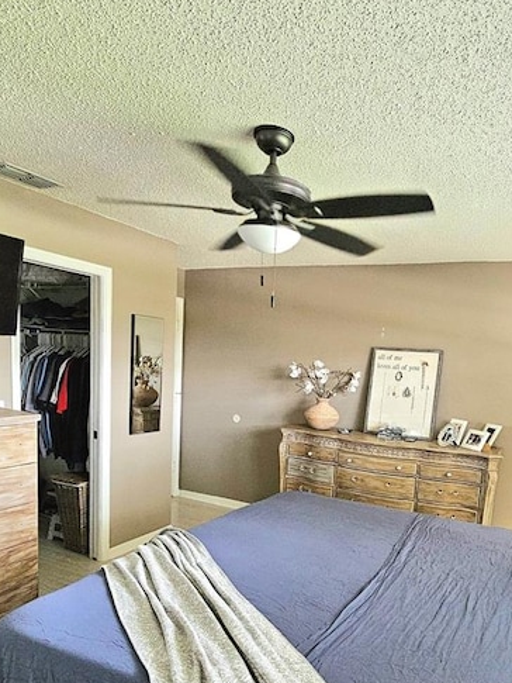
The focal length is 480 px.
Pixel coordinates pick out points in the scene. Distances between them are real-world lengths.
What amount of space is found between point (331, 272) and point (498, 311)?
158 cm

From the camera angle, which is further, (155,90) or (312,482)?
(312,482)

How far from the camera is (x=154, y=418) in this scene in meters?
4.26

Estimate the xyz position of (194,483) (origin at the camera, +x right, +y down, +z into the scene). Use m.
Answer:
(-0.68, 1.65, 5.44)

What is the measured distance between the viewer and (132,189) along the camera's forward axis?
10.3 ft

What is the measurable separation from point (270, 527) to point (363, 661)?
120 centimetres

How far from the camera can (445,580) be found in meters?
1.83

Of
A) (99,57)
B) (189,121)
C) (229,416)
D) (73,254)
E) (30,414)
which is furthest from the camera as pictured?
(229,416)

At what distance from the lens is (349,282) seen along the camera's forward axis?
4.68 metres

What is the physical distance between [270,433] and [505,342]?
2417 millimetres

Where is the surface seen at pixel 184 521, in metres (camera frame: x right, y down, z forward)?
(-0.70, 1.83, 4.74)

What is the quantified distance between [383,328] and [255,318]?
54.5 inches

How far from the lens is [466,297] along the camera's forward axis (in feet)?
13.5

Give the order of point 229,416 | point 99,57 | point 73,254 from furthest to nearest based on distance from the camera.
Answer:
point 229,416, point 73,254, point 99,57

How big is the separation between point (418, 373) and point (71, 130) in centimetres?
312

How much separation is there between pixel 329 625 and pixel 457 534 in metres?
1.21

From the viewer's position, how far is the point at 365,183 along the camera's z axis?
2.71 meters

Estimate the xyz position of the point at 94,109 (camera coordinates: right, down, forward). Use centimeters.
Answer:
(-61, -88, 221)

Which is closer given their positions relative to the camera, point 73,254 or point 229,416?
point 73,254

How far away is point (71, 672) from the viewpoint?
131cm

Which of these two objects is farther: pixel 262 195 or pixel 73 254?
pixel 73 254

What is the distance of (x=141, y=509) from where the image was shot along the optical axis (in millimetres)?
4118

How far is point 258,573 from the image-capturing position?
1915 millimetres
